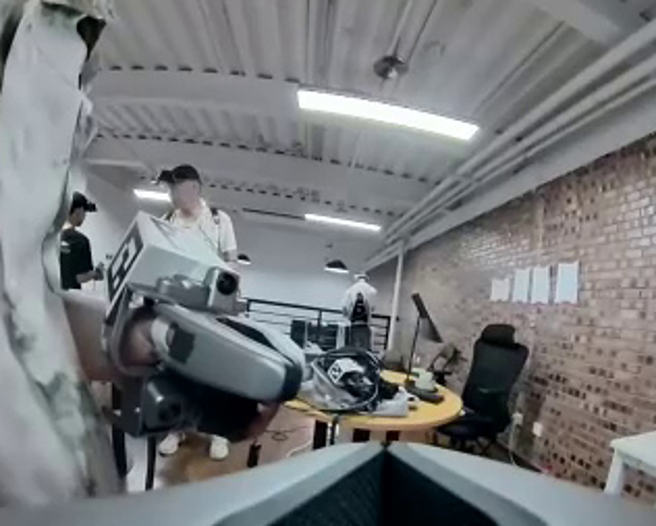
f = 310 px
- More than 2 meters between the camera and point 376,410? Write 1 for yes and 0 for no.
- 0
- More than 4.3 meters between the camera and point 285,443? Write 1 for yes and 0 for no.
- 0
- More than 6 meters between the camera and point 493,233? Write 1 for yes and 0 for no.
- 0
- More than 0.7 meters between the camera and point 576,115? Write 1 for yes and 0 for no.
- 1
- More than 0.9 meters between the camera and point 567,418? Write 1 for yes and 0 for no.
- 1
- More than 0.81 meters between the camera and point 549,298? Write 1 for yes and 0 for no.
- 1
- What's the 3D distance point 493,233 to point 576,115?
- I'd say 1.55 meters.
